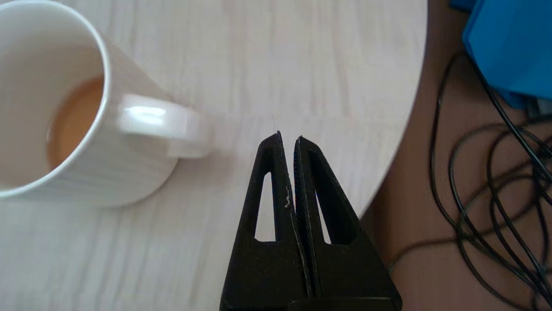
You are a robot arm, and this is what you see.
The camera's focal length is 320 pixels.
Is the point at column 300, row 10 in front of the point at column 19, row 132, as seen from the camera? Answer: No
Is the point at column 226, row 27 in front of the point at column 138, row 194, as seen from the camera? Answer: No
Is the point at column 200, row 172 in front of the point at column 539, row 57, as seen from the camera? Answer: Yes
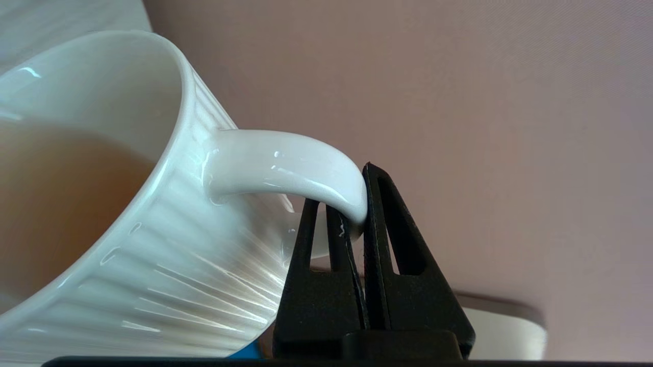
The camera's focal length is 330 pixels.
Is the point at column 240, row 60 in front of the point at column 57, row 18, as seen from the camera? Answer: No
Is the point at column 82, row 16 in front of the point at column 206, row 26, as seen from the camera? Answer: Yes
Is the point at column 51, row 39 in front of the point at column 238, row 46, as seen from the camera? Answer: Yes
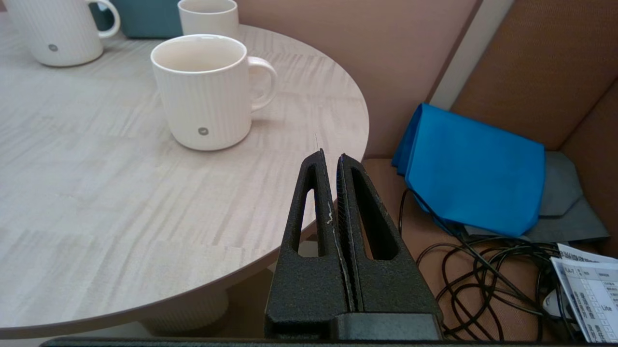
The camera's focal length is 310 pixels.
Is the point at column 479, row 15 in front of the point at column 51, row 63, as seen from the camera? Answer: No
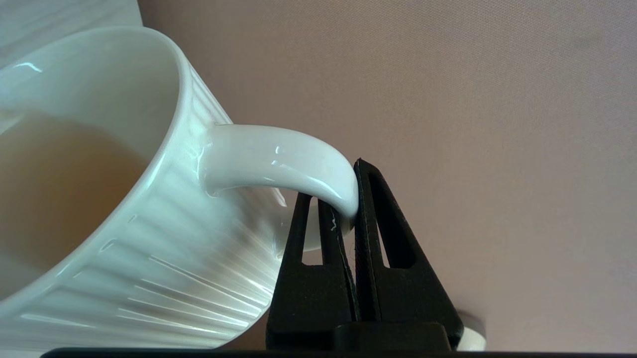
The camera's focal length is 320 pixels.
Is the point at column 540, row 195 in front of the point at column 433, row 21, as seen from the camera? Answer: No
